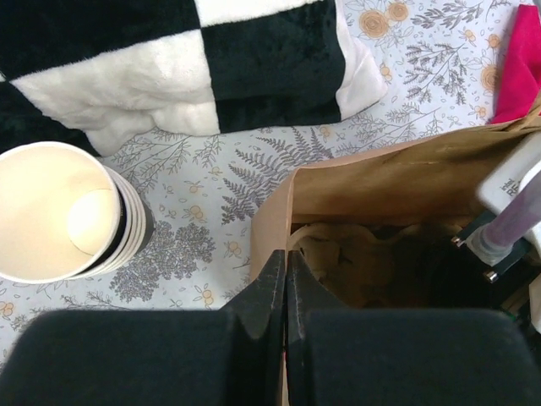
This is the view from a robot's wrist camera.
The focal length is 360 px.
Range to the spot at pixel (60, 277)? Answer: 22.9 cm.
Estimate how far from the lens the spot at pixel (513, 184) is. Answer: The camera is 13.7 cm from the spot at pixel (513, 184).
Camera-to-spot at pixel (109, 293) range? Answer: 40.6 cm, roughly.
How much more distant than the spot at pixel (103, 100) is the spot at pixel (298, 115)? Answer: I'd say 10.4 cm.
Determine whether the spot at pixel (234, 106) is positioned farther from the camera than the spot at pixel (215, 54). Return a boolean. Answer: True
